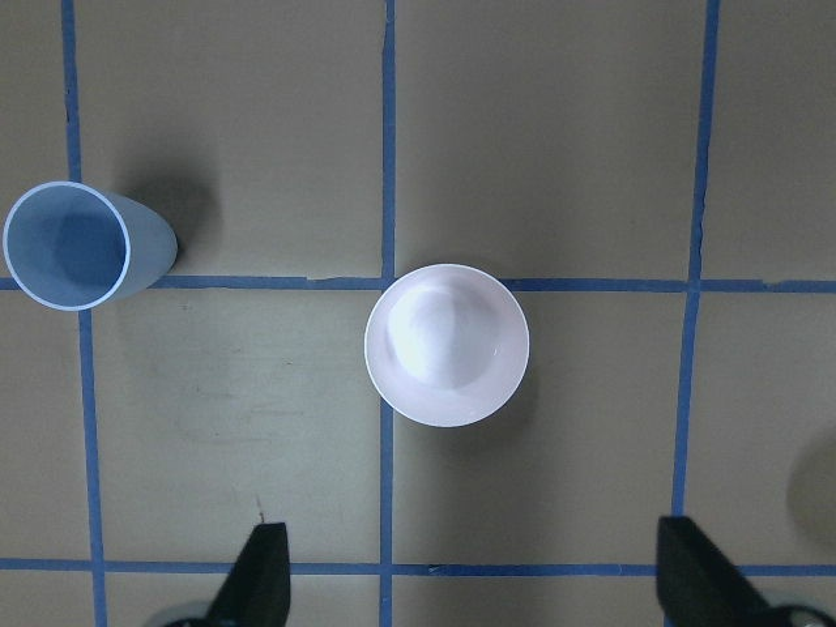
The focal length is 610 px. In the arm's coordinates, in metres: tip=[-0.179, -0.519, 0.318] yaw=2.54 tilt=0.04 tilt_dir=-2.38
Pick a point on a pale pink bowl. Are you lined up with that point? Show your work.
Pale pink bowl: pixel (448, 345)
Going straight down, the gripper lands at: (437, 358)
Error right in the picture ≈ 0.008 m
Error up in the picture ≈ 0.011 m
Picture right, in the arm's axes = (cos(yaw), sin(yaw)) = (cos(2.54), sin(2.54)) = (-0.824, 0.566)
Picture up, in the arm's axes = (-sin(yaw), cos(yaw)) = (-0.566, -0.824)
Move = error right × picture right + error up × picture up = 0.008 × (-0.824, 0.566) + 0.011 × (-0.566, -0.824) = (-0.013, -0.005) m
Goal = tip + move = (-0.179, -0.519) + (-0.013, -0.005) = (-0.192, -0.524) m
Length of the move = √((-0.013)² + (-0.005)²) = 0.014 m
Lined up (within 0.02 m)? 0.014 < 0.02, so yes
